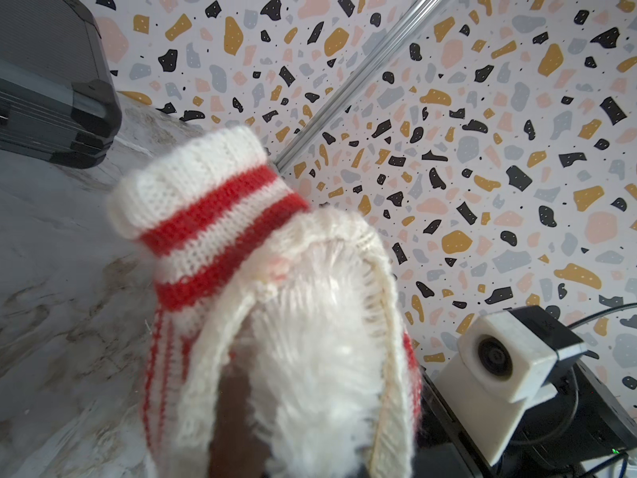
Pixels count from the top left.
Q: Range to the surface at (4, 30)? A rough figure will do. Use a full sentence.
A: The surface at (4, 30) appears at a camera distance of 26 centimeters.
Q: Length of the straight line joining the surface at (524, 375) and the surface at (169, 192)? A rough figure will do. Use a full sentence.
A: The direct distance between the surface at (524, 375) and the surface at (169, 192) works out to 16 centimeters.
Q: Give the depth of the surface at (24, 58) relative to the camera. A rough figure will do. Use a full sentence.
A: In this image, the depth of the surface at (24, 58) is roughly 26 centimeters.
